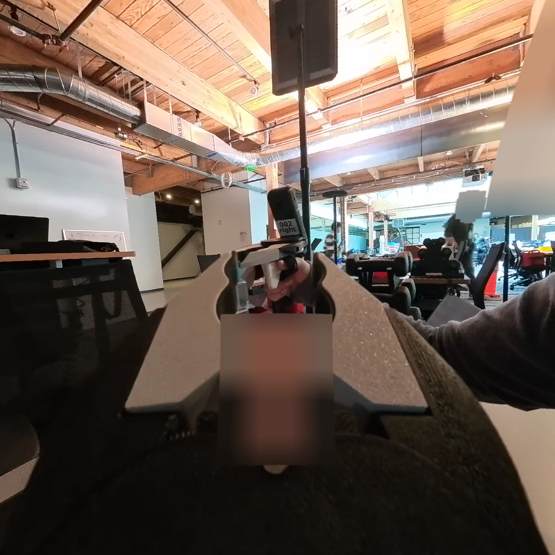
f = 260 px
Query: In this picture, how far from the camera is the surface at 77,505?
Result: Approximately 5 cm.
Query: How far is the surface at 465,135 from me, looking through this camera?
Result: Close to 358 cm.
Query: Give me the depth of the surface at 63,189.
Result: Around 378 cm.
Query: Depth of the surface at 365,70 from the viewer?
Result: The camera is 351 cm from the surface at 365,70.
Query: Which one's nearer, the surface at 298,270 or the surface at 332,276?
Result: Pretty sure it's the surface at 332,276.
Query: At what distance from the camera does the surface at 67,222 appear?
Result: Roughly 380 cm from the viewpoint.
